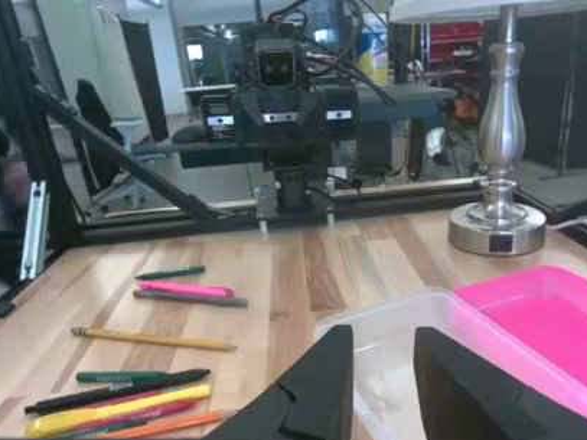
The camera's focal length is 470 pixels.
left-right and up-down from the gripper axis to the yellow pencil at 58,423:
Left: 22.4 cm / down: 18.0 cm.
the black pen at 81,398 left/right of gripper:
Left.
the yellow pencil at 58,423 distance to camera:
34.9 cm.
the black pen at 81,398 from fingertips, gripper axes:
Left: 22.2 cm / down: 18.0 cm / forward: 21.9 cm.
